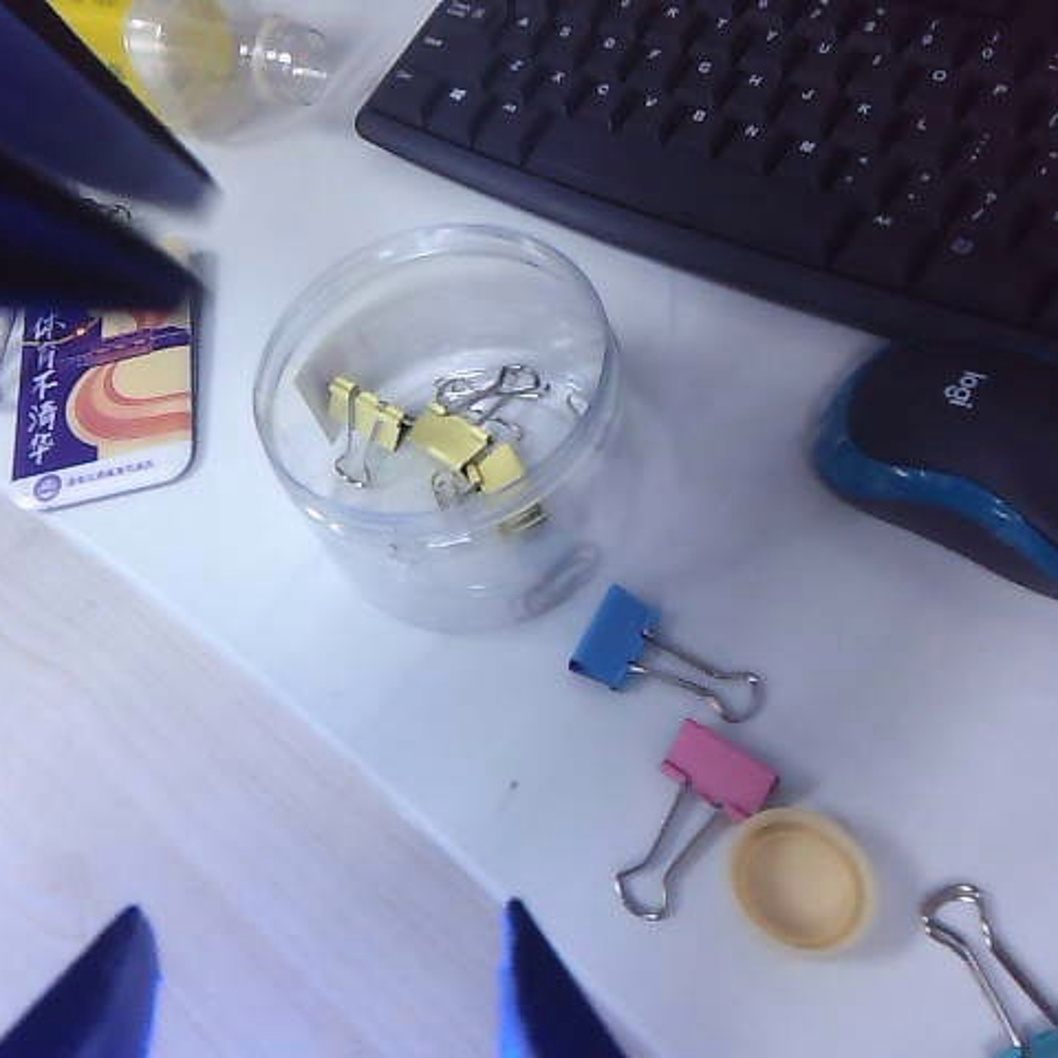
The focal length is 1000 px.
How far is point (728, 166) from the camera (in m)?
0.331
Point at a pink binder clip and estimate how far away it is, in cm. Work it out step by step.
Location: (710, 770)
Edge pixels: (646, 920), (733, 745)
Size in pixels = √((733 − 646)² + (920 − 745)²) = 195 px
True size ≈ 4.8 cm
Distance from the camera = focal length × true size / size in pixels = 1000 × 4.8 / 195 = 24.6 cm
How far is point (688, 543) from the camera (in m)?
0.294
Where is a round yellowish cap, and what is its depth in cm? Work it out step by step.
Location: (803, 880)
Edge pixels: (802, 812), (802, 948)
Size in pixels = 948 − 812 = 136 px
True size ≈ 3.1 cm
Distance from the camera = focal length × true size / size in pixels = 1000 × 3.1 / 136 = 22.8 cm
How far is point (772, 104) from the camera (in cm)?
33.5
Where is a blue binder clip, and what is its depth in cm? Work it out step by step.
Location: (622, 629)
Edge pixels: (589, 624), (751, 714)
Size in pixels = √((751 − 589)² + (714 − 624)²) = 185 px
True size ≈ 4.8 cm
Distance from the camera = focal length × true size / size in pixels = 1000 × 4.8 / 185 = 25.9 cm
